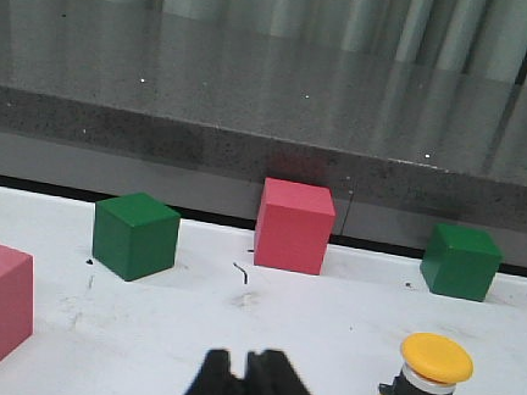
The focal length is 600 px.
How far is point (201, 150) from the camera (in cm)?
54.8
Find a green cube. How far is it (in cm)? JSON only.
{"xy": [136, 228], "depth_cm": 44.0}
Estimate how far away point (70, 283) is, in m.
0.444
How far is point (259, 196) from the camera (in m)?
0.568
